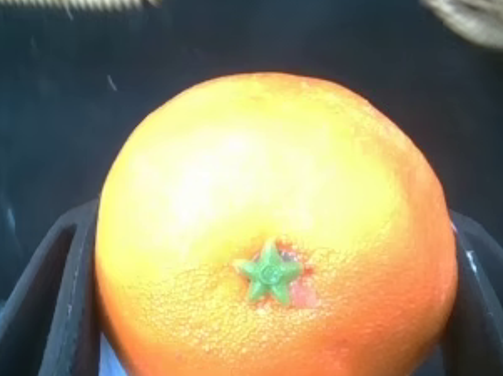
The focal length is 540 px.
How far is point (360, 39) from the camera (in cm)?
18.3
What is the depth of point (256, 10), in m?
0.18
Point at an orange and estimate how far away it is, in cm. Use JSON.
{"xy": [271, 341], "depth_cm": 9.2}
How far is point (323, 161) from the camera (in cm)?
9.4
